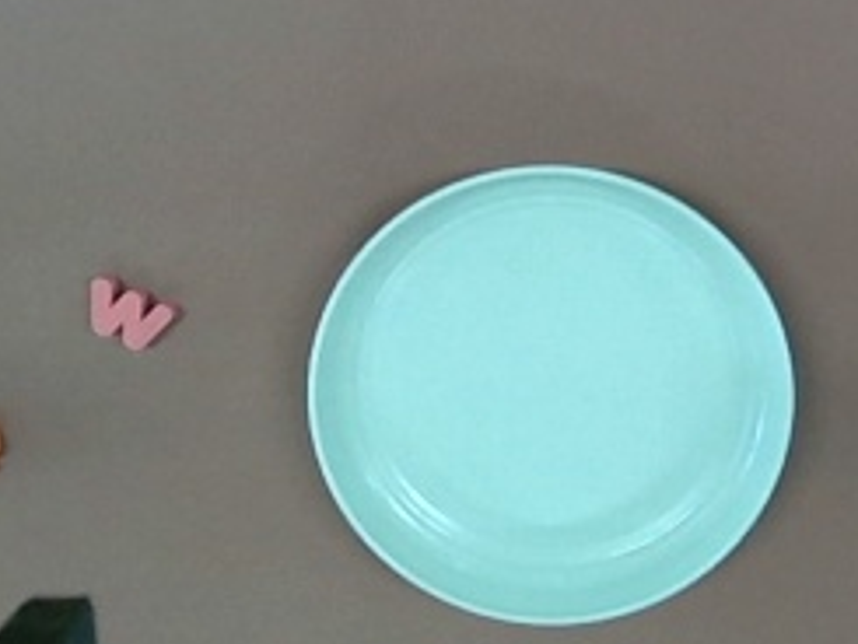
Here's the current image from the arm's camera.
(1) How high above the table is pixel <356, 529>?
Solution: around 0.020 m
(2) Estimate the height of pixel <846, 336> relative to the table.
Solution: around 0.000 m
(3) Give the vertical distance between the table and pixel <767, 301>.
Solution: around 0.023 m
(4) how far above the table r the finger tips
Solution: around 0.401 m
